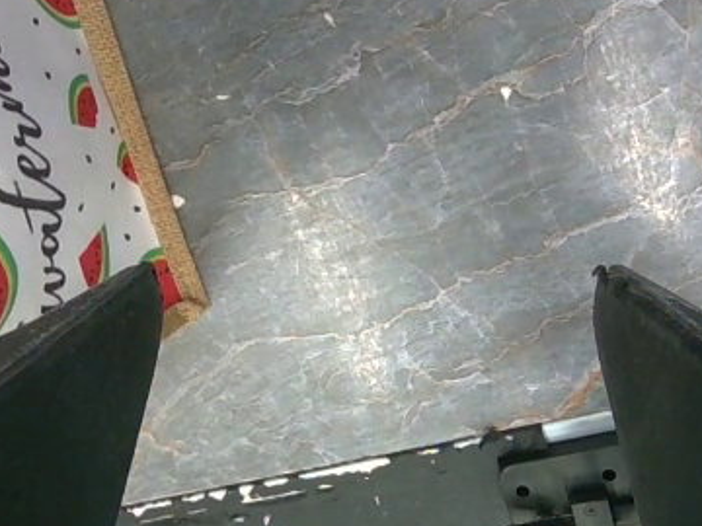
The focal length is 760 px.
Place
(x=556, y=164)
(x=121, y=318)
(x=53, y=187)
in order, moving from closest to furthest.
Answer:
(x=121, y=318) → (x=53, y=187) → (x=556, y=164)

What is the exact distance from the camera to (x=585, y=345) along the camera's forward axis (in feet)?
1.104

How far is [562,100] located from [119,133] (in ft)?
0.635

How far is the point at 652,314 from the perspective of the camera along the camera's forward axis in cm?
11.7

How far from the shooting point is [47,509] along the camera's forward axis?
0.340 ft

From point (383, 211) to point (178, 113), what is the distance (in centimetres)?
10.2

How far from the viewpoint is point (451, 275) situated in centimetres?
33.9

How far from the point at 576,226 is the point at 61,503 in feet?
0.837

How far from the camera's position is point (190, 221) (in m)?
0.357

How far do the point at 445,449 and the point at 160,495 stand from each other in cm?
15.8

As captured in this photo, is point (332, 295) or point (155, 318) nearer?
point (155, 318)

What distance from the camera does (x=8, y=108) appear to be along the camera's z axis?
261 mm

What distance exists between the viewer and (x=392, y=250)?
1.117ft

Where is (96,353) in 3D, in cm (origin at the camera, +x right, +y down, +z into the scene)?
(-3.9, 1.4, 11.8)

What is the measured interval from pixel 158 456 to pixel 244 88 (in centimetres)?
20.2

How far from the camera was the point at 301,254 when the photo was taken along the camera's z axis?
1.151 ft

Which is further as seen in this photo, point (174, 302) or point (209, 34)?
point (174, 302)

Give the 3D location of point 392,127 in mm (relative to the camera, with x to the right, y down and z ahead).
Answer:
(18, -58, 321)

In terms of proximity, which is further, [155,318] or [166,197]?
[166,197]

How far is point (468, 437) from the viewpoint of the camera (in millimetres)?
365

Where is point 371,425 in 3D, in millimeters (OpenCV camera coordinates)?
(10, 78, 375)

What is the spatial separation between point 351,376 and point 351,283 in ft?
0.157

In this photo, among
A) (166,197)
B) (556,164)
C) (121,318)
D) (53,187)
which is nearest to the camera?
(121,318)
